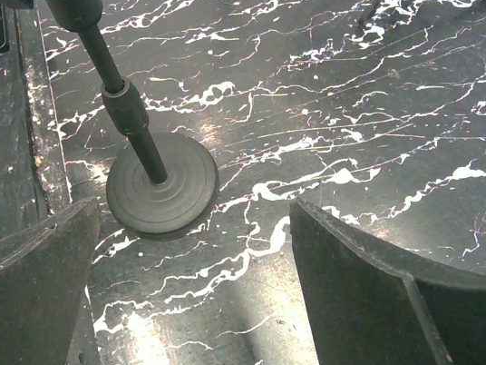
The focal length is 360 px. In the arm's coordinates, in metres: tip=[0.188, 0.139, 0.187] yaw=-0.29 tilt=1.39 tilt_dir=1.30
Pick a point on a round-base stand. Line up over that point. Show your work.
Round-base stand: pixel (160, 212)
Where the gripper would land: (216, 287)
Error right in the picture ~ -0.047 m
Error up in the picture ~ 0.064 m
Picture right, in the arm's axes = (cos(yaw), sin(yaw)) = (cos(-0.29), sin(-0.29)) = (0.958, -0.286)
Picture up, in the arm's axes = (-sin(yaw), cos(yaw)) = (0.286, 0.958)
Move = error right * picture right + error up * picture up = -0.047 * (0.958, -0.286) + 0.064 * (0.286, 0.958) = (-0.027, 0.075) m
Target = tip + move = (0.188, 0.139) + (-0.027, 0.075) = (0.161, 0.214) m
Distance to move = sqrt((-0.027)**2 + 0.075**2) = 0.080 m
Lined up before the move (within 0.02 m)? 0.080 >= 0.02, so no
